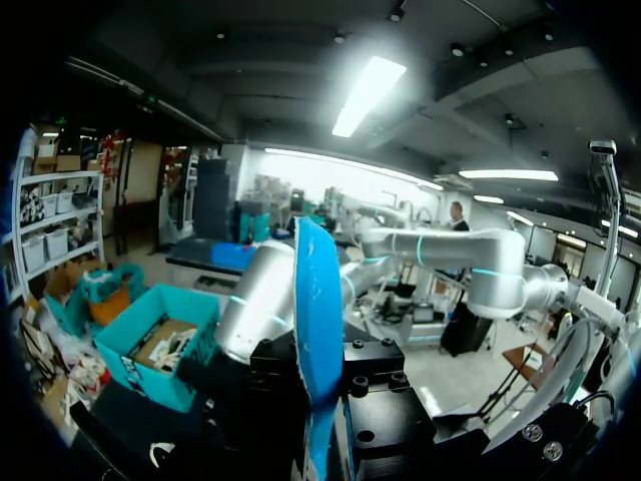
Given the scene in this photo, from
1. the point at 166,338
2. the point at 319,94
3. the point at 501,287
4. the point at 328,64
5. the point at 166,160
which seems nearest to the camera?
the point at 501,287

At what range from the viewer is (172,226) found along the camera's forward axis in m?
3.19

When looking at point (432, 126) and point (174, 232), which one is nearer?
point (432, 126)

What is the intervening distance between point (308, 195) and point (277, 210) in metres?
0.84

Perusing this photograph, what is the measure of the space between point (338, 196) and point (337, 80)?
2070 millimetres

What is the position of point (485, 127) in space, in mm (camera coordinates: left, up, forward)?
(-2302, 1719, 2055)

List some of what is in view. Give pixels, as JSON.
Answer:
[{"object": "insole", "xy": [318, 342]}]

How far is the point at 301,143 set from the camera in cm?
470.5

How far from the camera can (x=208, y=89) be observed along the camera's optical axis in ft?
8.75

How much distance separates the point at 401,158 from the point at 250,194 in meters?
3.87

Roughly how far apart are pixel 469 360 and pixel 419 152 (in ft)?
14.35

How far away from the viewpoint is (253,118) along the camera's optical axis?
4.14 m

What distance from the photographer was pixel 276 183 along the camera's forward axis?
4.93 m

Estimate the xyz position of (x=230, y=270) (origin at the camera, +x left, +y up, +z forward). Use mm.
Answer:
(654, -162, 1343)

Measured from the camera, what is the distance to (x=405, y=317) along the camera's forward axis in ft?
6.02

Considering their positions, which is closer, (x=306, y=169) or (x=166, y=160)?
(x=166, y=160)

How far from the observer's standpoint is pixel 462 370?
1504 millimetres

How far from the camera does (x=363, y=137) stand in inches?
163.44
